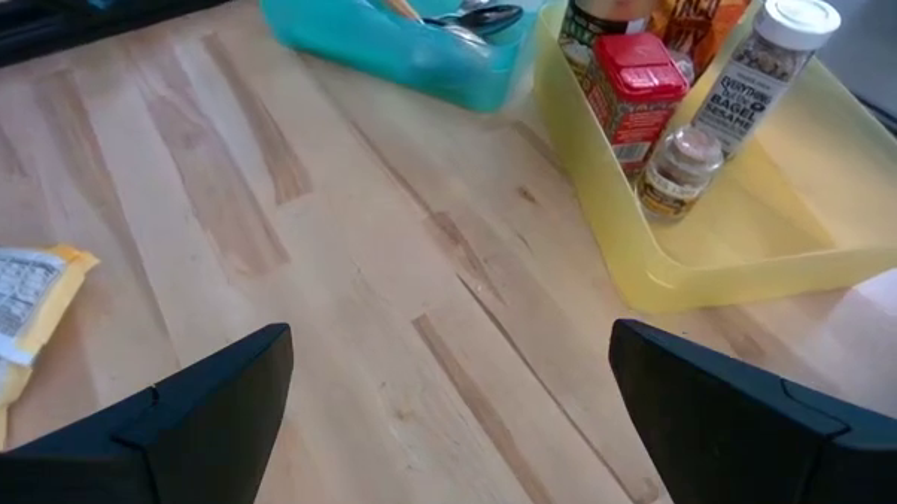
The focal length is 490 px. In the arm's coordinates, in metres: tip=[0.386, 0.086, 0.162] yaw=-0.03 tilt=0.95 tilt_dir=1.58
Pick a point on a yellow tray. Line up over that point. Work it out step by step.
Yellow tray: at (785, 233)
Where the gripper would land: (458, 486)
Gap right in the image ≈ 0.239 m
Gap up in the image ≈ 0.165 m
Image right, in the arm's axes = (cos(yaw), sin(yaw)) = (cos(-0.03), sin(-0.03)) = (1.000, -0.030)
Image up, in the arm's axes = (-sin(yaw), cos(yaw)) = (0.030, 1.000)
Move = gap right × image right + gap up × image up = 0.239 × (1.000, -0.030) + 0.165 × (0.030, 1.000) = (0.244, 0.158) m
Goal = tip + move = (0.386, 0.086) + (0.244, 0.158) = (0.630, 0.244) m
Distance to move = √(0.244² + 0.158²) = 0.291 m
Lined up before moving (within 0.02 m)? 0.291 ≥ 0.02, so no
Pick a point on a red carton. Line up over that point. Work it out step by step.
Red carton: at (636, 88)
Where the gripper would land: (458, 486)
Gap right in the image ≈ 0.120 m
Gap up in the image ≈ 0.217 m
Image right, in the arm's axes = (cos(yaw), sin(yaw)) = (cos(-0.03), sin(-0.03)) = (1.000, -0.030)
Image up, in the arm's axes = (-sin(yaw), cos(yaw)) = (0.030, 1.000)
Move = gap right × image right + gap up × image up = 0.120 × (1.000, -0.030) + 0.217 × (0.030, 1.000) = (0.127, 0.213) m
Goal = tip + move = (0.386, 0.086) + (0.127, 0.213) = (0.513, 0.299) m
Distance to move = √(0.127² + 0.213²) = 0.248 m
Lined up before moving (within 0.02 m)? 0.248 ≥ 0.02, so no
